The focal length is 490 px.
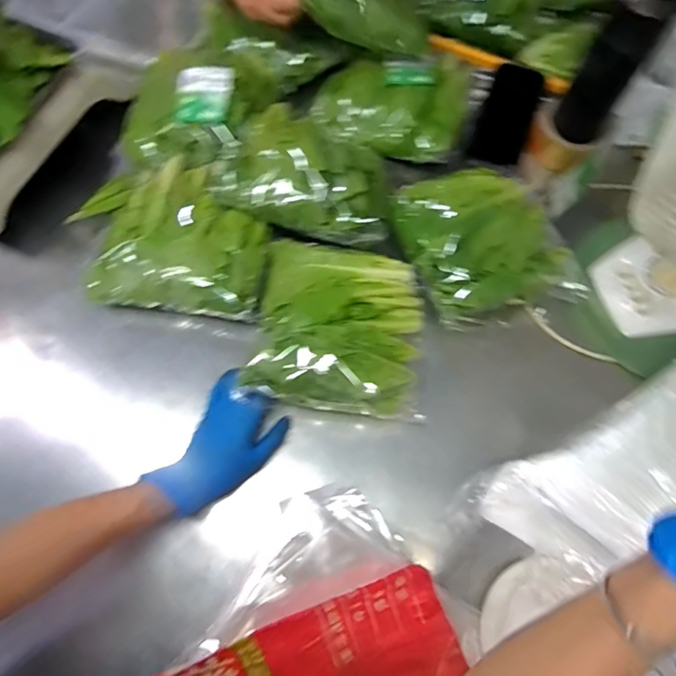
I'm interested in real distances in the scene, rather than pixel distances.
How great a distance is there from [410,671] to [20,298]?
0.610 meters

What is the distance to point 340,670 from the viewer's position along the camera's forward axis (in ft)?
1.452

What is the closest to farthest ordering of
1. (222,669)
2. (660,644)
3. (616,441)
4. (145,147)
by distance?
(660,644) → (222,669) → (616,441) → (145,147)

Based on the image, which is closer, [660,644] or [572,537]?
[660,644]

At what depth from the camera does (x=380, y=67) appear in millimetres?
645

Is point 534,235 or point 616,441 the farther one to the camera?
point 534,235

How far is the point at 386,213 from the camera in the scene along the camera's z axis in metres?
0.571

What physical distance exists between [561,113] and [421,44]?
8.21 inches

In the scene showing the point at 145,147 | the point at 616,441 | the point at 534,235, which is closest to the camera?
the point at 616,441

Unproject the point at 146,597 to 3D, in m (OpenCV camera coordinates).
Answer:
(-0.195, 0.263, 0.497)

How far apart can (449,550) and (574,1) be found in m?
0.894

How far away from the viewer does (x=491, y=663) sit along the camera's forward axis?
0.331 meters

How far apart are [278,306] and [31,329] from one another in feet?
1.047

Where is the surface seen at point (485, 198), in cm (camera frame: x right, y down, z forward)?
(17.4, -16.4, 57.6)

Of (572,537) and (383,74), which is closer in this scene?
(572,537)

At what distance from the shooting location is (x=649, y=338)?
560 millimetres

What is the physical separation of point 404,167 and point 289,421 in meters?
0.392

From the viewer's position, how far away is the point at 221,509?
0.527 m

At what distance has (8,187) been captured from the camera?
0.597 m

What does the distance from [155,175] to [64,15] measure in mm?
421

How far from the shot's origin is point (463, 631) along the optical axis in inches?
18.47

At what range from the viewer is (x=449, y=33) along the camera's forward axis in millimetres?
822

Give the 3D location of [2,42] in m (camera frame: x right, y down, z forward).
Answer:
(-0.386, -0.340, 0.563)
